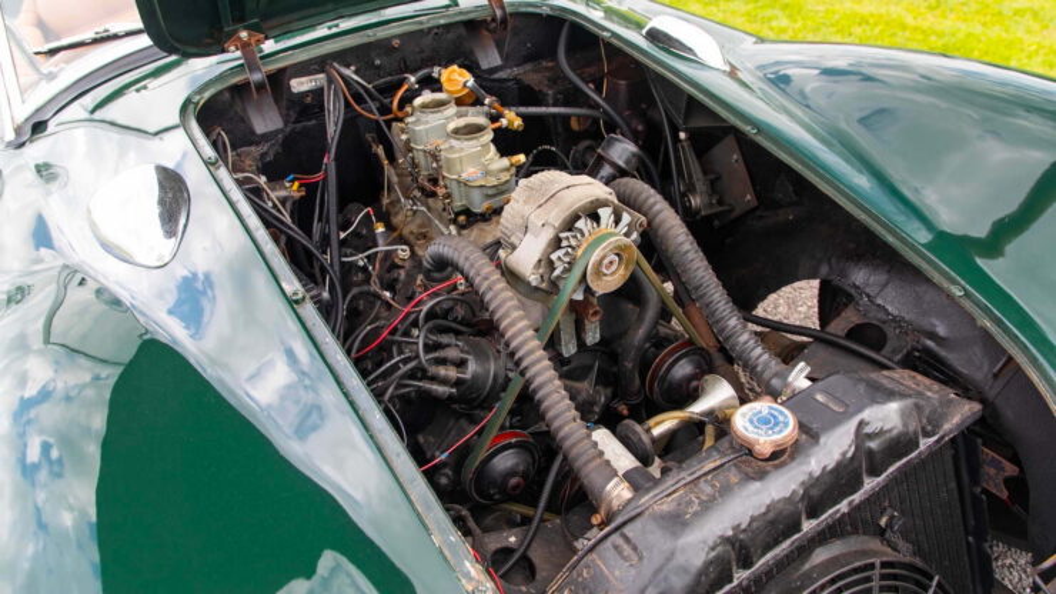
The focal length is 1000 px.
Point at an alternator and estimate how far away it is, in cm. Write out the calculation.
Pixel: (567, 230)
Endpoints: (501, 222), (637, 242)
Apparent size = sqrt((637 - 501)^2 + (242 - 222)^2) = 137 px
True size ≈ 16.4 cm
Depth = focal length * true size / apparent size = 1000 * 16.4 / 137 = 119.7 cm
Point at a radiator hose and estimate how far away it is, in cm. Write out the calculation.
Pixel: (532, 370)
Endpoints: (450, 236), (618, 507)
Apparent size = sqrt((618 - 450)^2 + (507 - 236)^2) = 319 px
True size ≈ 35.4 cm
Depth = focal length * true size / apparent size = 1000 * 35.4 / 319 = 111.0 cm
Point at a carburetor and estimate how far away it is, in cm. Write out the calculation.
Pixel: (458, 152)
Endpoints: (414, 100), (504, 203)
Apparent size = sqrt((504 - 414)^2 + (203 - 100)^2) = 137 px
True size ≈ 19.7 cm
Depth = focal length * true size / apparent size = 1000 * 19.7 / 137 = 143.8 cm
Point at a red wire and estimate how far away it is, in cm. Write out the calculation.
Pixel: (404, 314)
Endpoints: (353, 357), (461, 277)
Apparent size = sqrt((461 - 353)^2 + (357 - 277)^2) = 134 px
True size ≈ 17.9 cm
Depth = focal length * true size / apparent size = 1000 * 17.9 / 134 = 133.6 cm
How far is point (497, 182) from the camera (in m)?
1.418
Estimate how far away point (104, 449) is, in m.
0.992
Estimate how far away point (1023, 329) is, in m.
1.039
